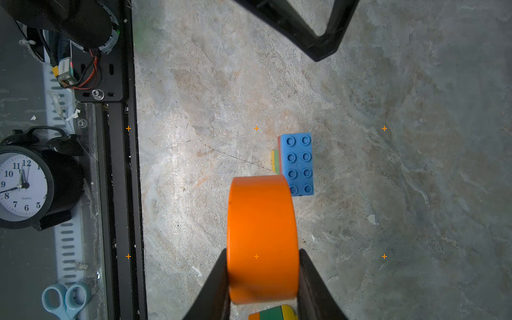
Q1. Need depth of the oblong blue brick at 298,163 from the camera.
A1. 7.6 in

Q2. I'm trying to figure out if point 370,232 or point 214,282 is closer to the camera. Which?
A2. point 214,282

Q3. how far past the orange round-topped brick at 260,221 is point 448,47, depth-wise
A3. 9.7 in

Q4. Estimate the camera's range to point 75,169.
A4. 10.7 in

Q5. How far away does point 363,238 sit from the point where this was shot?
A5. 12.8 in

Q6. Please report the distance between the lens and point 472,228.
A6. 13.4 in

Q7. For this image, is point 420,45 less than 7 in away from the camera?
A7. nope

